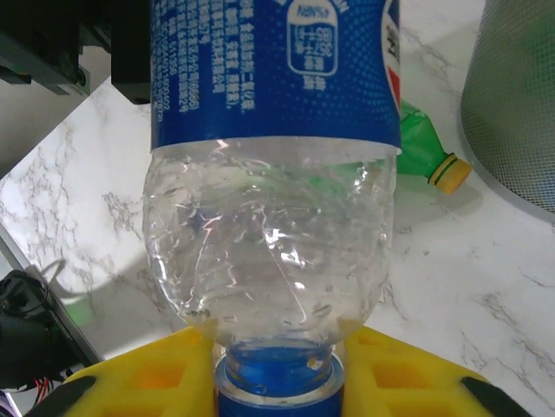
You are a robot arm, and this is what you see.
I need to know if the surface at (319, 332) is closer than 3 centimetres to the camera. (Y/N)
N
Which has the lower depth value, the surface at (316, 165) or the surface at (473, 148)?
the surface at (316, 165)
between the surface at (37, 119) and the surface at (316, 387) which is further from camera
the surface at (37, 119)
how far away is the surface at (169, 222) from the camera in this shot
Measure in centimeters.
6.8 centimetres
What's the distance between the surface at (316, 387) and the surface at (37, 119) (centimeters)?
61.0 centimetres
